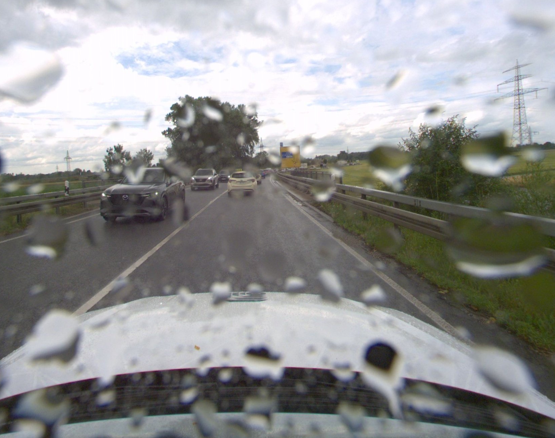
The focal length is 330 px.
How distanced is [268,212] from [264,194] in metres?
7.93

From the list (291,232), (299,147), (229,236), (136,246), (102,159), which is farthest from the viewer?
(299,147)

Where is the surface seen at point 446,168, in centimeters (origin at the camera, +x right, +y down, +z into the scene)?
(422, -131, 880)

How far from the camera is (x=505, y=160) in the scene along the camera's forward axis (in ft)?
31.6

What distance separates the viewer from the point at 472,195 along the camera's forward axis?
9340 mm

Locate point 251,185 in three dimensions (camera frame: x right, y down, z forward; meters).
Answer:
(-1.56, -1.88, 18.52)

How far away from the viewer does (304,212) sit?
38.1 feet

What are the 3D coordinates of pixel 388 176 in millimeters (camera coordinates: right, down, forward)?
(3648, -1445, 11434)

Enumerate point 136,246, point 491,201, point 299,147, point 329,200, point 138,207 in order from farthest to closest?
point 299,147, point 329,200, point 138,207, point 491,201, point 136,246

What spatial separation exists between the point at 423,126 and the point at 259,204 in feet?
22.4

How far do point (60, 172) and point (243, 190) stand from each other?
9580 millimetres

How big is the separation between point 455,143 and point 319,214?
431 cm

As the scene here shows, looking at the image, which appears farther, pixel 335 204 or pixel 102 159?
pixel 102 159

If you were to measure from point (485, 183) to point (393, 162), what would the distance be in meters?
2.69

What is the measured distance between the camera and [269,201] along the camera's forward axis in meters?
15.3

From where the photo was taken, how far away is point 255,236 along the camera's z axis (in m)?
7.67

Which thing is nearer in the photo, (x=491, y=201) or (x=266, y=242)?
(x=266, y=242)

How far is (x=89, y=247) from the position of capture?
644 centimetres

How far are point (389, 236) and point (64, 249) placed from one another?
265 inches

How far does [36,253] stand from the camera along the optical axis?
588 centimetres

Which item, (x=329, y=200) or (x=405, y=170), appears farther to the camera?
(x=329, y=200)

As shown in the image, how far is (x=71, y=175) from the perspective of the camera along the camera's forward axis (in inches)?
436

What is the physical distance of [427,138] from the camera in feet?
29.9
